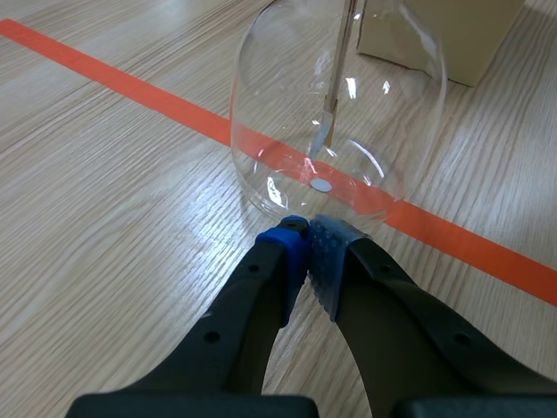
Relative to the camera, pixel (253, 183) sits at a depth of 19.4 cm.
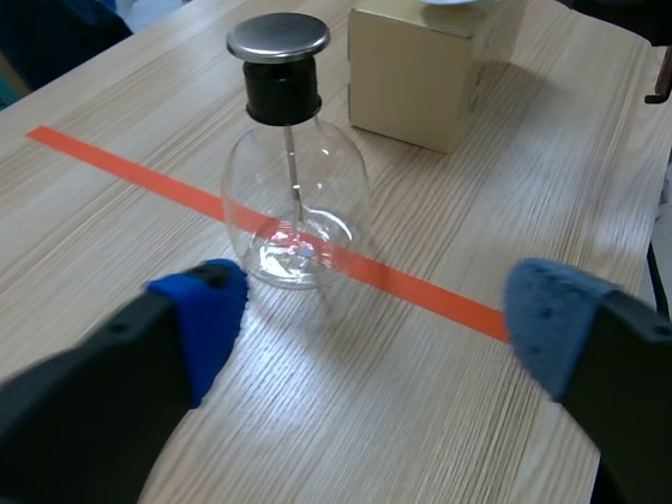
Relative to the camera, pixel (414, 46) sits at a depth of 34.8 cm.
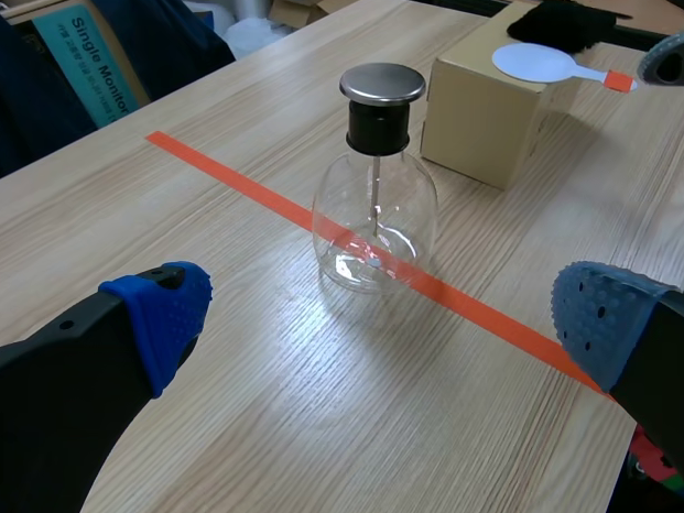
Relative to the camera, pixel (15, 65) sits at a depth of 47.3 cm.
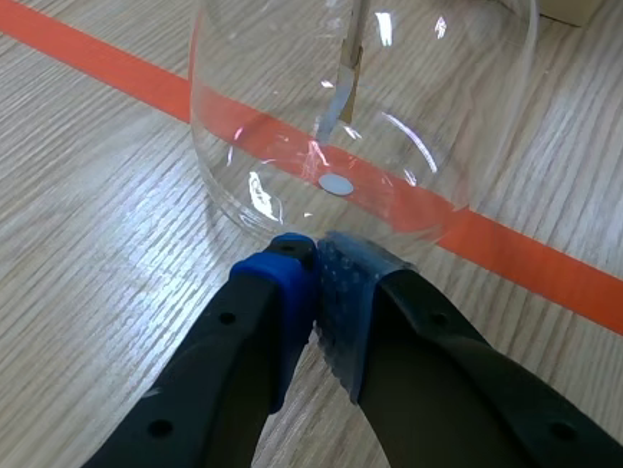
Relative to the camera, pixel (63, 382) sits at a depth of 15.0 cm.
